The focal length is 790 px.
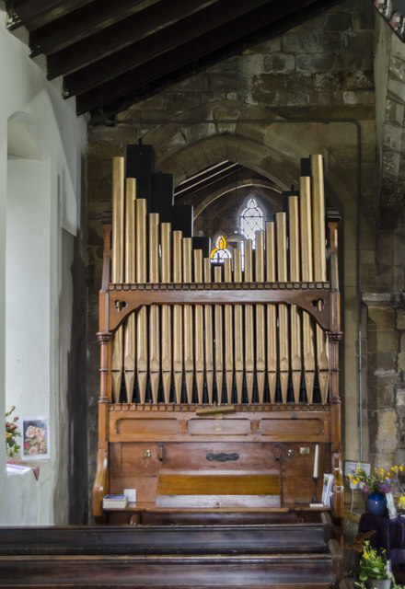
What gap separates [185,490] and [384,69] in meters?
4.10

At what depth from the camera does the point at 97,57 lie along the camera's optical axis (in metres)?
6.27

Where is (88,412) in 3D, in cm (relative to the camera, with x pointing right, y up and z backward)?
(-117, -122, -814)

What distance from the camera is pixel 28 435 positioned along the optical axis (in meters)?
6.27

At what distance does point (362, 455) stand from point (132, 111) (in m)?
4.30

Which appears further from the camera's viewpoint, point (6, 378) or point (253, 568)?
point (6, 378)

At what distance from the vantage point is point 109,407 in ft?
20.3

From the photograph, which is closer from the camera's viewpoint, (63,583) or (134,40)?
(63,583)

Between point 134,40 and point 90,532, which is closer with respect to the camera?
point 90,532

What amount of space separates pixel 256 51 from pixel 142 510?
4.97 metres

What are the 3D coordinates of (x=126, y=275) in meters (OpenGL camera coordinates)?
(-0.61, 0.15, -6.36)

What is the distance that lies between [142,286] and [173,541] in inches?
116

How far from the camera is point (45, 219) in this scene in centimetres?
638

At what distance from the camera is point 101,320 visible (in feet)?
20.5

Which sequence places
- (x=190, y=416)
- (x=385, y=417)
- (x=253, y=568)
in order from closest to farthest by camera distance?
(x=253, y=568) → (x=190, y=416) → (x=385, y=417)

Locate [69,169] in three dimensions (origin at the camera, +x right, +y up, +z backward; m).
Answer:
(-1.23, 1.15, -7.30)

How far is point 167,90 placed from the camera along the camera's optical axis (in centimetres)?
840

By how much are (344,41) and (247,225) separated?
9636mm

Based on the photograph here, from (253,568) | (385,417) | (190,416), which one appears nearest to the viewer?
(253,568)

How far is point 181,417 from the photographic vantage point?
6203 mm

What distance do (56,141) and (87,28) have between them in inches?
48.5

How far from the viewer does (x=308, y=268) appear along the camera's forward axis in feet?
20.8

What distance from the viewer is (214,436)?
620 centimetres
